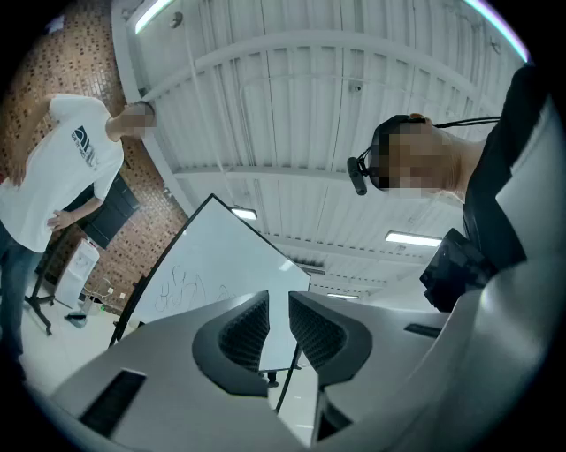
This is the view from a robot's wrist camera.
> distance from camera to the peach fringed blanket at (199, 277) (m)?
Can't see any peach fringed blanket.
> I want to know how far the scribbled whiteboard at (217, 269) is from the camera. (Unit: m)
About 0.66 m.
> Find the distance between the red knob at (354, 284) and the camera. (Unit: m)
No red knob in view.
